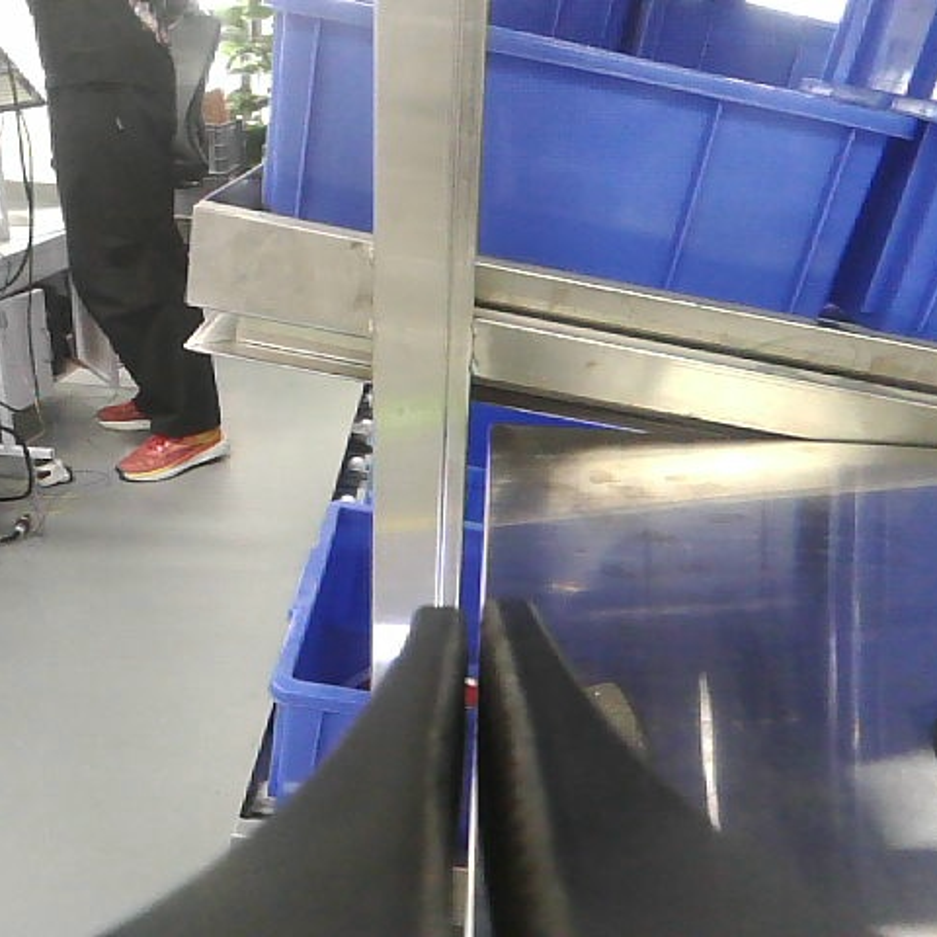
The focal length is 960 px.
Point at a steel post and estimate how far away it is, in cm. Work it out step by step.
Location: (430, 291)
Endpoints: (373, 336), (471, 338)
Span in pixels = √((471 − 373)² + (338 − 336)²) = 98 px
True span ≈ 6.2 cm
Distance from the camera = focal length × true span / span in pixels = 960 × 6.2 / 98 = 60.7 cm
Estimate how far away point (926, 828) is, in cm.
32.2
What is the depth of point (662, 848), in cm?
6.9
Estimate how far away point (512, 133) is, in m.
0.70
